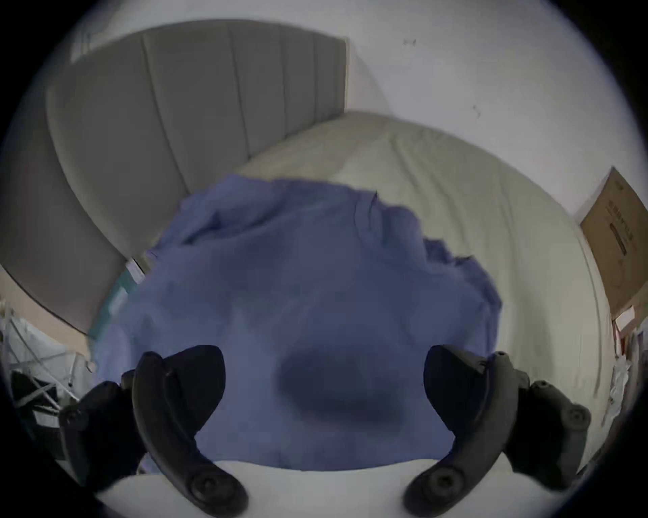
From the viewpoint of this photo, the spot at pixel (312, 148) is 34.2 cm away.
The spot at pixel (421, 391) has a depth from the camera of 11.7 cm.
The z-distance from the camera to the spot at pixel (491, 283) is 16.4 cm.
